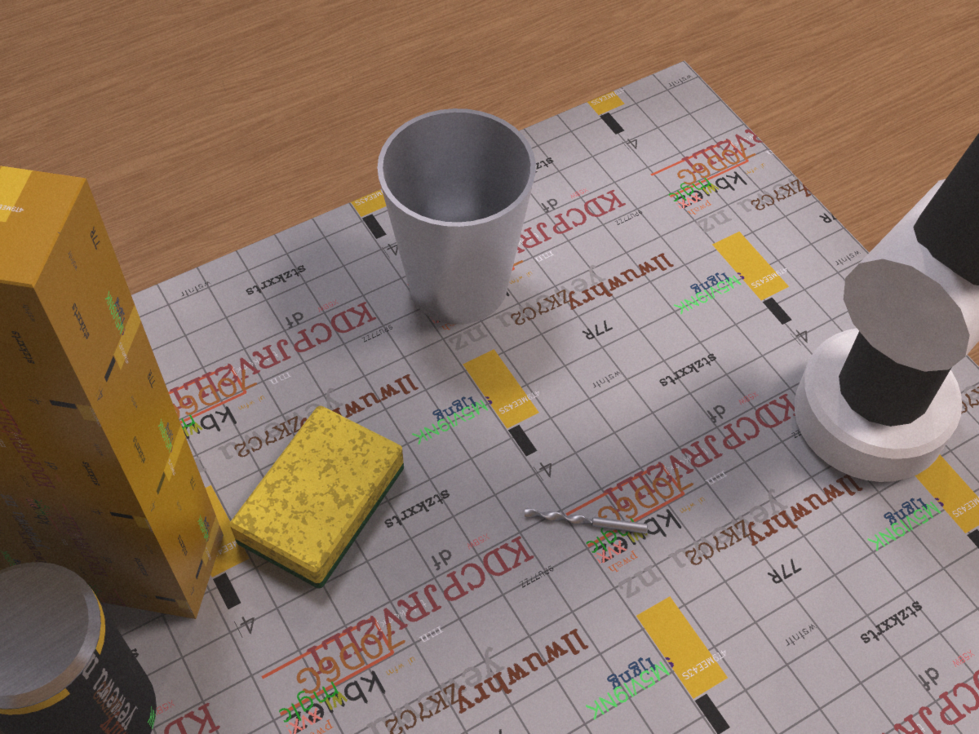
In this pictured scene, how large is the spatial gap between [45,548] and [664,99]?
20.42 inches

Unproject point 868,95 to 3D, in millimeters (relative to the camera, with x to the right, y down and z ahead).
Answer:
(557, -398, 1813)

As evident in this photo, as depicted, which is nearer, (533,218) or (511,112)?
(533,218)

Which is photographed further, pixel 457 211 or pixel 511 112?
pixel 511 112

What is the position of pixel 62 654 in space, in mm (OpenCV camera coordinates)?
(-181, 122, 522)

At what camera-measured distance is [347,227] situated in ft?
2.659

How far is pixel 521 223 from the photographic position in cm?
70.9

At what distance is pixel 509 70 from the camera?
72.20 inches

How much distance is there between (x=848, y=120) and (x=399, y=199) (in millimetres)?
1225

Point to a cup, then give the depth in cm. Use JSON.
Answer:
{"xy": [458, 187], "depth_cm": 76.0}

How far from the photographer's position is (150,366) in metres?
0.534

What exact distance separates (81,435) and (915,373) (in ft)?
1.364

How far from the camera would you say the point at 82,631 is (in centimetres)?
52.7

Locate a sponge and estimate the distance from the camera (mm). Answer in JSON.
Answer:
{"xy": [318, 496], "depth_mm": 674}

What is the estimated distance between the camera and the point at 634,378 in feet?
2.453

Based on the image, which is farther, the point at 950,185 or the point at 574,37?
the point at 574,37

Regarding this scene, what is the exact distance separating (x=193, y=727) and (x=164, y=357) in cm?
23.1

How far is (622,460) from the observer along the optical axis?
2.350ft

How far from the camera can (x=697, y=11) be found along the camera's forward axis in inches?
75.20
